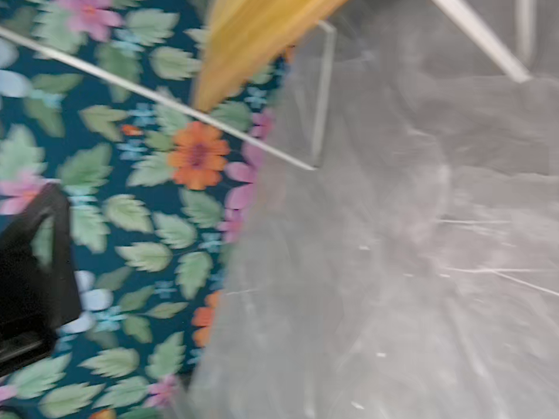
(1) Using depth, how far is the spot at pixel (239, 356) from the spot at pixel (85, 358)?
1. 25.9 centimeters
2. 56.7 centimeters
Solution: 1
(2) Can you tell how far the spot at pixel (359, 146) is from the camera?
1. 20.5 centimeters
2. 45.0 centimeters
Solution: 2
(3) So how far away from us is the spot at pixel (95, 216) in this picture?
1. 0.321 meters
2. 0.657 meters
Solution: 2
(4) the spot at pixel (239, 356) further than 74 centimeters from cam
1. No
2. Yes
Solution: 1
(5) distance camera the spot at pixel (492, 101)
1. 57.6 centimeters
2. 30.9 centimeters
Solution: 2
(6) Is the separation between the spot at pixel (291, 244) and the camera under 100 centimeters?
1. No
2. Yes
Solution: 2
